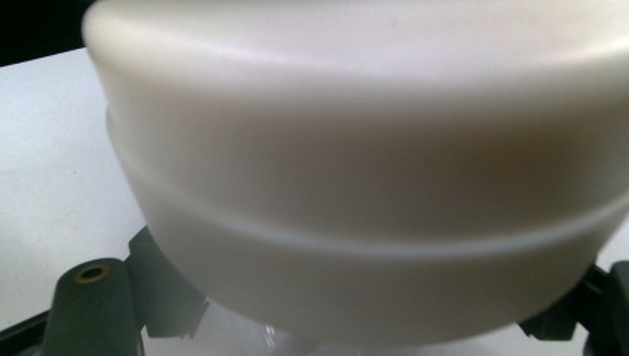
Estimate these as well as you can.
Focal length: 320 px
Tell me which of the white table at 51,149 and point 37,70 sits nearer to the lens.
The white table at 51,149 is the nearer one.

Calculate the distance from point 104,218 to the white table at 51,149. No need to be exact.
About 0.09 m, straight-line.

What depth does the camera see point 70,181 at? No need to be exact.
The camera is 0.19 m from point 70,181.

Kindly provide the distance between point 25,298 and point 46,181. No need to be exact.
Close to 0.08 m.

